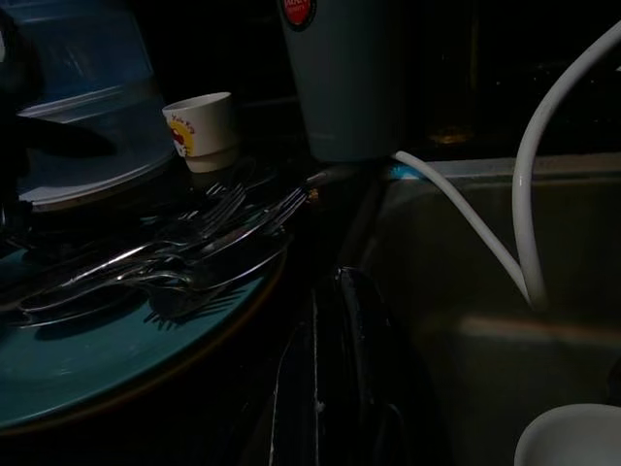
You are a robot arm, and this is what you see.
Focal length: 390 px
Question: Less than 10 inches from the camera: is that where point 375,49 is? True or false?
Answer: false

Question: in the picture how much farther away point 114,174 is than point 282,212
Roughly is fine.
Answer: around 9 inches

Question: how about point 316,303, is it farther than 1.5 inches from the camera
True or false?
Answer: true

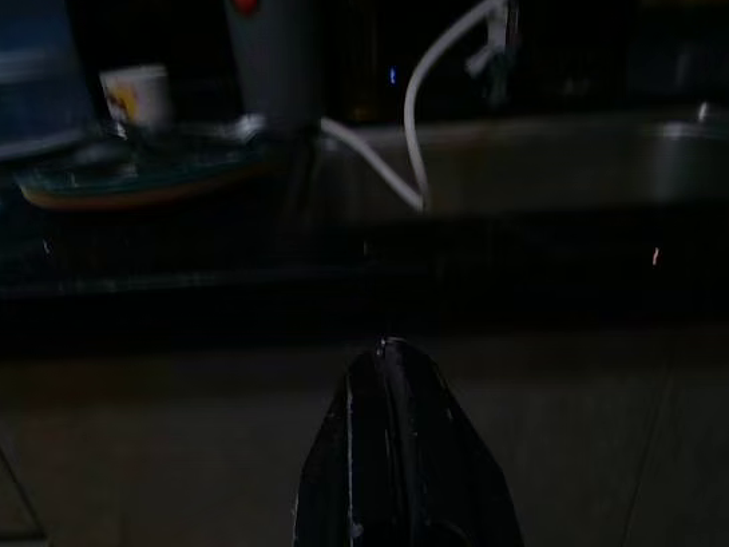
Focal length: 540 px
Question: Less than 30 inches from the camera: is that where point 44,234 is? True or false?
Answer: true

Question: in the picture how much farther away point 701,121 is than point 261,169
Roughly is fine.
Answer: around 10 inches

Question: how about point 26,539, is it farther than 8 inches from the camera
True or false?
Answer: true

